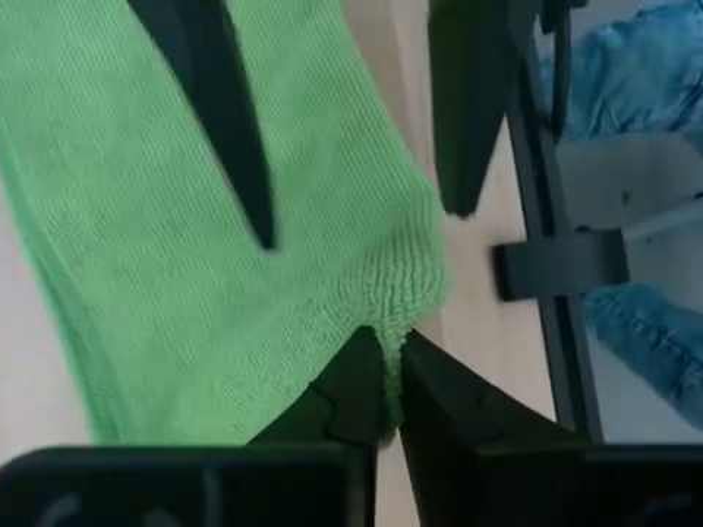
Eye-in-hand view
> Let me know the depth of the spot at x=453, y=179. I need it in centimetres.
10 cm
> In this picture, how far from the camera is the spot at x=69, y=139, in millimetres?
176 mm
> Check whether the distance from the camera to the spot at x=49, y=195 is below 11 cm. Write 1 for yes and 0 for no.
0
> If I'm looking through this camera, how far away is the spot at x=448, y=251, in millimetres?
202 mm
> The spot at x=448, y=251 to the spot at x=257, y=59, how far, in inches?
4 in
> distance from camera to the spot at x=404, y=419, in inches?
4 in
